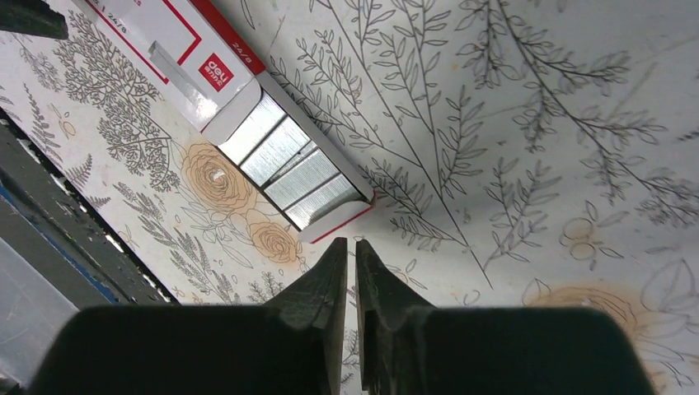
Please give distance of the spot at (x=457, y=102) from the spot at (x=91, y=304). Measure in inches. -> Approx. 12.9in.
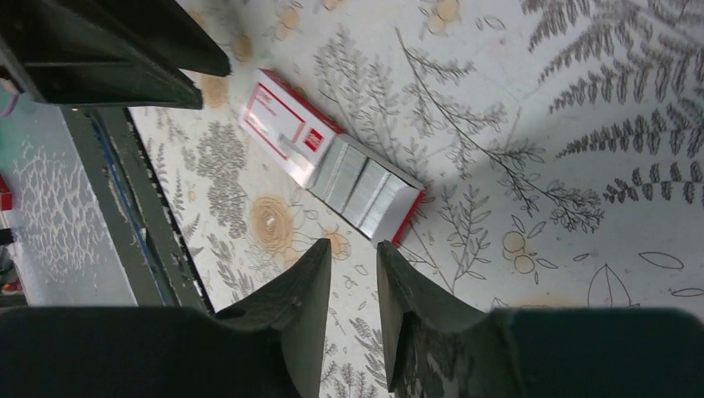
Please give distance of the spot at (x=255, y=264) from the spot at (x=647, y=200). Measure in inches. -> Approx. 8.8in.
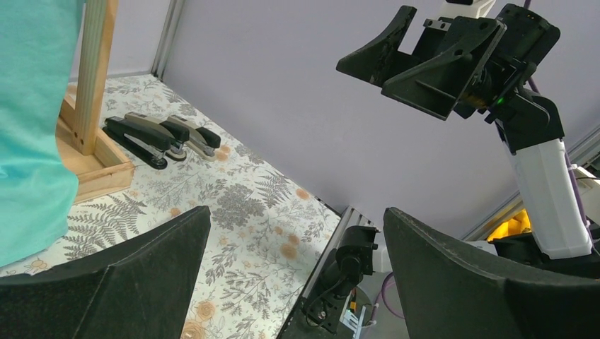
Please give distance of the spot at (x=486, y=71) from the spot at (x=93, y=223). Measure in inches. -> Approx. 23.5in.
